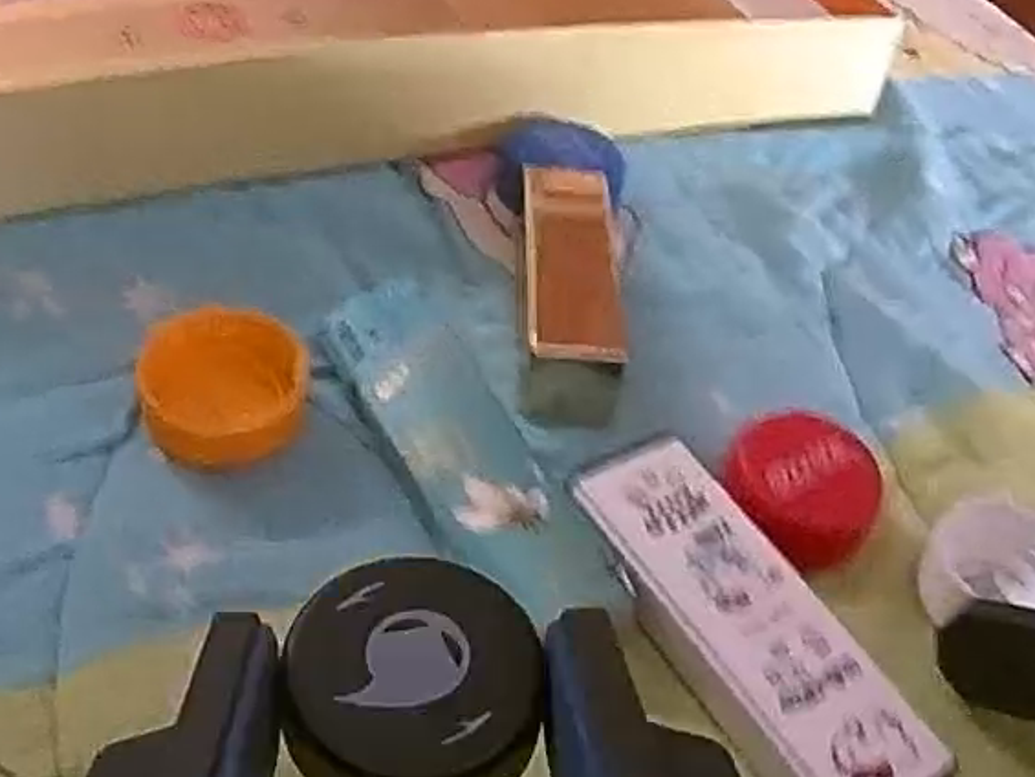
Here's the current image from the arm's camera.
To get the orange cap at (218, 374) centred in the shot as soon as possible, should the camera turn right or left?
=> Left.
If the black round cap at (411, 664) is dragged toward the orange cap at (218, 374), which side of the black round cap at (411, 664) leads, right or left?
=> Left.
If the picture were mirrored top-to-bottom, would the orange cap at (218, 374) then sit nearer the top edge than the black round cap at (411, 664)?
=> No.
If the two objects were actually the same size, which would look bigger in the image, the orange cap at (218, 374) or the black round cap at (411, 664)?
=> The black round cap.
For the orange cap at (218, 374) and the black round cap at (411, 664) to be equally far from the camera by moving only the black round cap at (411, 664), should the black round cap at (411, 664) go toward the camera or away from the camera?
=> Away from the camera.
